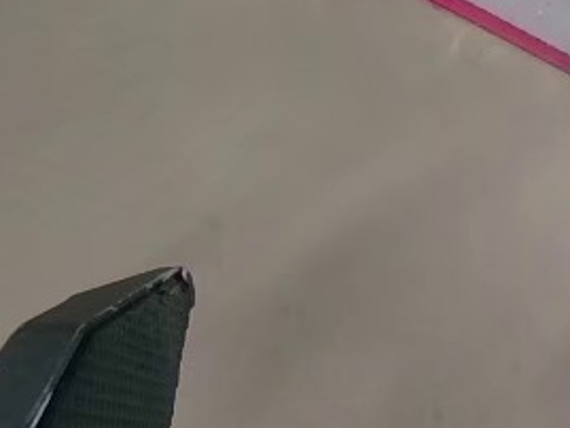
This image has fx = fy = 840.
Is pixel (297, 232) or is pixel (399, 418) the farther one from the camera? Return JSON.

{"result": "pixel (297, 232)"}

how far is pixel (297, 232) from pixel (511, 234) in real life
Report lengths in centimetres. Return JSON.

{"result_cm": 4.8}

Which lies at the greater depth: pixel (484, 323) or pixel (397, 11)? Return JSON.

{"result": "pixel (397, 11)"}

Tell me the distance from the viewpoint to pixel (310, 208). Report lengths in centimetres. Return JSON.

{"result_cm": 18.4}

